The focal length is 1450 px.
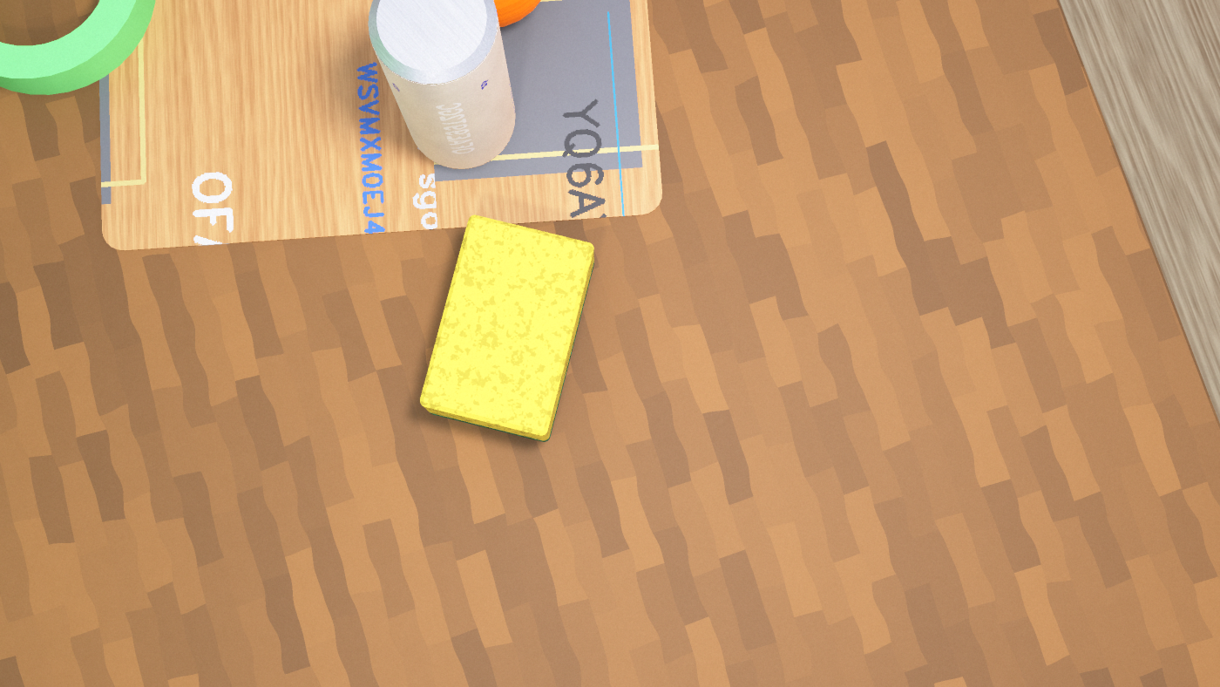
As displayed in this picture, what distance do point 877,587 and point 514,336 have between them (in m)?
0.21

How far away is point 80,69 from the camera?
2.324ft

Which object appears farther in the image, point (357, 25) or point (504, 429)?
point (357, 25)

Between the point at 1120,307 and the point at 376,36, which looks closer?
the point at 376,36

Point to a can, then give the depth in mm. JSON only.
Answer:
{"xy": [446, 76], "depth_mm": 591}

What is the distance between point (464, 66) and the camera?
0.59 m

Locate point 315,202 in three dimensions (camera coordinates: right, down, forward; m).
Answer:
(-0.146, -0.070, 0.718)

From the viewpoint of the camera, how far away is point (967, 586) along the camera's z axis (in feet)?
2.27

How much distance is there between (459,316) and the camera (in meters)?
0.67

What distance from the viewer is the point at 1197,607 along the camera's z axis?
69.0cm

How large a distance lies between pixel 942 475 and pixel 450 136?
11.16 inches

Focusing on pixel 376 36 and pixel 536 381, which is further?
pixel 536 381

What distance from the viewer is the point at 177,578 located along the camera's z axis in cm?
69.0

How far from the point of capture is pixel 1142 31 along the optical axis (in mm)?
1652

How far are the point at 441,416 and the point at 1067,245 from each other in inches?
12.55

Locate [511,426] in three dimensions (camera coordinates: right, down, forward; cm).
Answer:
(-4.5, 3.8, 66.7)

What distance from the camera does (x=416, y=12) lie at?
0.59 m

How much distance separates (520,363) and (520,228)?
64mm
